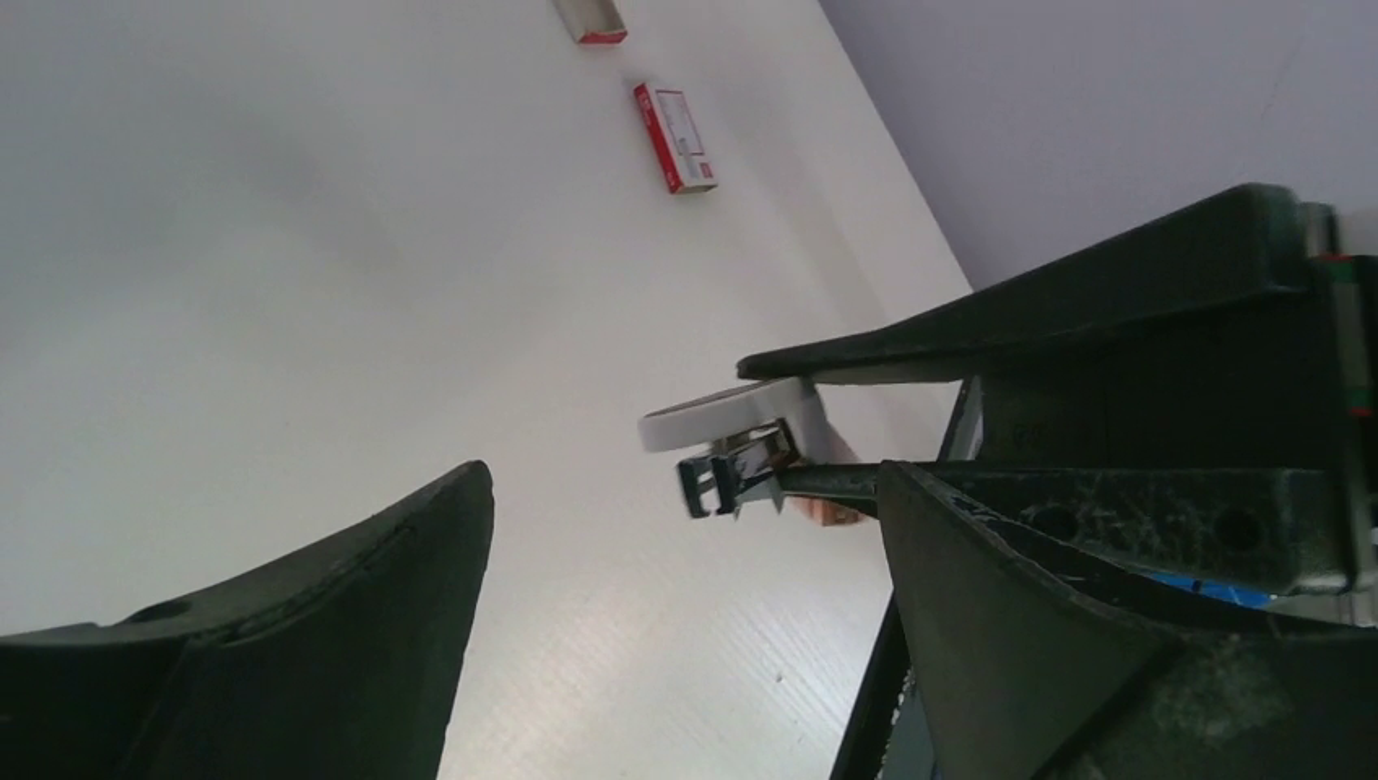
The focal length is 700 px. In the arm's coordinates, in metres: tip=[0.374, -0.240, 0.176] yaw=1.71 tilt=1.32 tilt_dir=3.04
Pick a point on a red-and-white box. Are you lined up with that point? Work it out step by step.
Red-and-white box: pixel (662, 104)
Where the gripper would land, going straight down: (384, 552)
Offset right in the image ≈ 0.122 m
Offset up in the image ≈ 0.277 m
Image right, in the arm's axes = (cos(yaw), sin(yaw)) = (cos(1.71), sin(1.71)) = (-0.139, 0.990)
Image up, in the arm's axes = (-sin(yaw), cos(yaw)) = (-0.990, -0.139)
Move = offset right × image right + offset up × image up = 0.122 × (-0.139, 0.990) + 0.277 × (-0.990, -0.139) = (-0.291, 0.082) m
Goal = tip + move = (0.374, -0.240) + (-0.291, 0.082) = (0.083, -0.158) m
Length of the move = √((-0.291)² + 0.082²) = 0.302 m
Lined up (within 0.02 m)? 0.302 ≥ 0.02, so no
